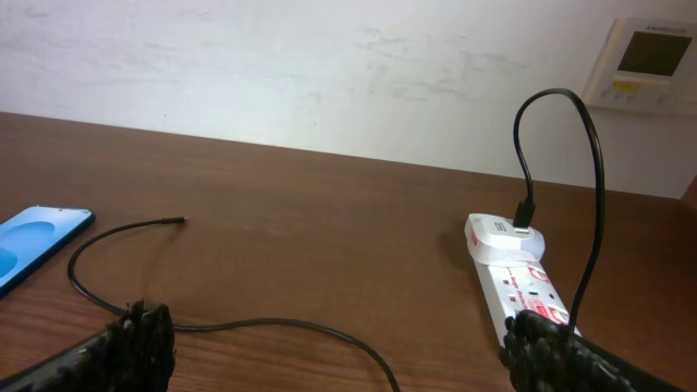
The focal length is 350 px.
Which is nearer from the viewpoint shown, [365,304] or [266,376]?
[266,376]

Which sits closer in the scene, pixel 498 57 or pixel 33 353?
pixel 33 353

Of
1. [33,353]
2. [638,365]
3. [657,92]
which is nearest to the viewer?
[33,353]

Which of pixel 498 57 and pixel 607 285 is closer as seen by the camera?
pixel 607 285

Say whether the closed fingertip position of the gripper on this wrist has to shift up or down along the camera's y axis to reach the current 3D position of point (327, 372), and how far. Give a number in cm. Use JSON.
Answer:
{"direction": "down", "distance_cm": 9.9}

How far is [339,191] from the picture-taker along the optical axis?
0.515m

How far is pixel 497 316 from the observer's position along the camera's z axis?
0.318 meters

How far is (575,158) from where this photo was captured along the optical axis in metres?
0.603

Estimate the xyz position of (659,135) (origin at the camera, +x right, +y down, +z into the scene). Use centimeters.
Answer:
(51.3, -9.7, 57.2)

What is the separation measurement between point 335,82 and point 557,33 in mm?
335

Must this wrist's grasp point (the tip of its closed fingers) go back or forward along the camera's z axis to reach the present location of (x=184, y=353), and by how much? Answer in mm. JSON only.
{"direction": "forward", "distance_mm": 172}

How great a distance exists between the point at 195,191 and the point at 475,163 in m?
0.459

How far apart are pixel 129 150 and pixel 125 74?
139 millimetres

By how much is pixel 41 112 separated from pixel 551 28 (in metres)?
0.867

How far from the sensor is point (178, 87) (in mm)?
595

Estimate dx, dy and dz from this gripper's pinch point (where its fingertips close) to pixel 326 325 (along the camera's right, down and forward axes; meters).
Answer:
(-0.016, 0.077, 0.209)

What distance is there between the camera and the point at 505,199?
551 millimetres

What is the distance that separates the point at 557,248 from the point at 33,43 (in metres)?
0.854

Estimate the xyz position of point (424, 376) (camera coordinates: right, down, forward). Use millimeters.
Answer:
(61, 140, 271)

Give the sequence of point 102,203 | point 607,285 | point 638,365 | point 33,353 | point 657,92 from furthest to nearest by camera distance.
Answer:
point 657,92 → point 102,203 → point 607,285 → point 638,365 → point 33,353

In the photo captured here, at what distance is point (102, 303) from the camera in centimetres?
29.6

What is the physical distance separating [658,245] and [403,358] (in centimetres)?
43.1

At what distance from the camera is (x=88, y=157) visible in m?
0.524

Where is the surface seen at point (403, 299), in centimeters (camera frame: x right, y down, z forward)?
(5.6, 10.1, 33.9)

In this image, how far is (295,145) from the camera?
631mm

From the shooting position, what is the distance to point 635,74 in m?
0.522

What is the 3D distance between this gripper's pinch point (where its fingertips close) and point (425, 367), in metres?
0.219
